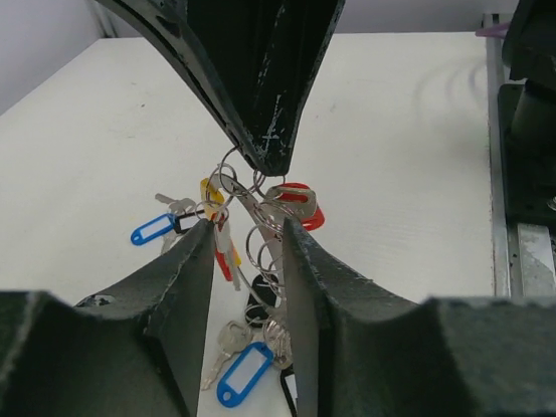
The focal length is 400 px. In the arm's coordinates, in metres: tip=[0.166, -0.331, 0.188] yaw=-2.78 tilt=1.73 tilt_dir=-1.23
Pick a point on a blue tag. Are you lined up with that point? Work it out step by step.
Blue tag: pixel (252, 362)
Spot straight below the gripper: (298, 396)
Gap right in the picture ≈ -0.030 m
Gap up in the picture ≈ 0.024 m
Picture right, in the arm's axes = (cos(yaw), sin(yaw)) = (cos(-2.78), sin(-2.78)) = (-0.935, -0.354)
Picture up, in the arm's axes = (-sin(yaw), cos(yaw)) = (0.354, -0.935)
Move = gap right × picture right + gap up × picture up = -0.030 × (-0.935, -0.354) + 0.024 × (0.354, -0.935) = (0.037, -0.012) m
Goal = tip + move = (0.166, -0.331) + (0.037, -0.012) = (0.203, -0.343) m
Distance to move = √(0.037² + (-0.012)²) = 0.039 m
Lined up (within 0.02 m)? 0.039 ≥ 0.02, so no
